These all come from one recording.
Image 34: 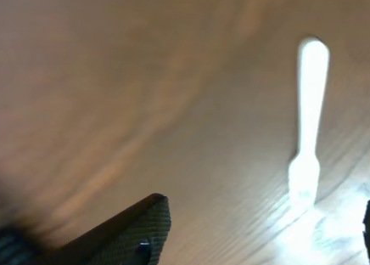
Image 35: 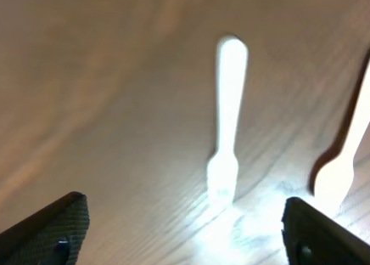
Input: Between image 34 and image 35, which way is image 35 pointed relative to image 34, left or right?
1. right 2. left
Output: 1. right
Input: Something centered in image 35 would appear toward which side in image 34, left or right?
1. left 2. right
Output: 2. right
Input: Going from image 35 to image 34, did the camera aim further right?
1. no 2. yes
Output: 1. no
